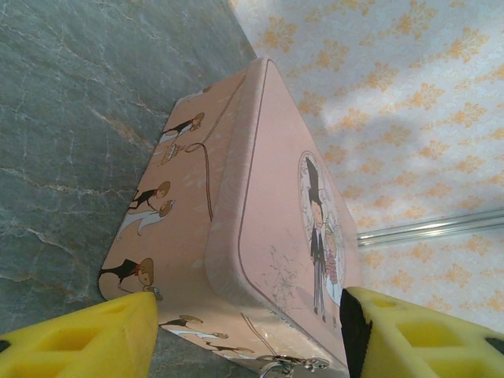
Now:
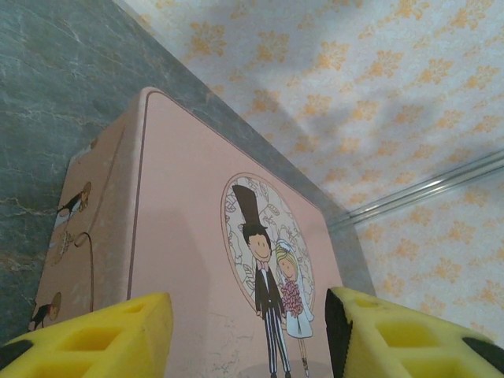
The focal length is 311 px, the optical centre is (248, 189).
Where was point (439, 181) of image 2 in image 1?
[446, 223]
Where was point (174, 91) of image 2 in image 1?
[244, 67]
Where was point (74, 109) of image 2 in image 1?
[180, 47]
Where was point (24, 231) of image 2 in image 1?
[139, 118]
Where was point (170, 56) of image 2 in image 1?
[245, 39]
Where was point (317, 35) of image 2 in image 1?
[374, 54]
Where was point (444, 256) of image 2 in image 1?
[437, 294]
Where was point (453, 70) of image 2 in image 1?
[485, 118]
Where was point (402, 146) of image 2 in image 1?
[421, 180]
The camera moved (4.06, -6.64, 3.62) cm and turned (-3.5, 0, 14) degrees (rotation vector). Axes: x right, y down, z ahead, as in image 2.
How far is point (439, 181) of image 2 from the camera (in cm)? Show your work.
Match in image 1: (446, 223)
Lens distortion: small
With the camera's turn undone = (446, 223) rotated by (3.5, 0, -14) degrees = (446, 155)
Disparity in y = 155 - 181 = -26 px
Pixels from centre = 155 - 189 = -34 px
Depth = (focal length · move down - pixels from centre · move ahead) / disparity = (311 · (-6.64) - (-34) · 3.62) / (-26) = (-2065.04 - (-123.08)) / (-26) = -1941.96 / (-26) = 74.7 cm
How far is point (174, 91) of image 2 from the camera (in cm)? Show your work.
Match in image 1: (244, 67)
Lens distortion: small
With the camera's turn undone = (244, 67) rotated by (3.5, 0, -14) degrees = (211, 49)
Disparity in y = 49 - 91 = -42 px
Pixels from centre = 49 - 189 = -140 px
Depth = (focal length · move down - pixels from centre · move ahead) / disparity = (311 · (-6.64) - (-140) · 3.62) / (-42) = (-2065.04 - (-506.8)) / (-42) = -1558.24 / (-42) = 37.1 cm
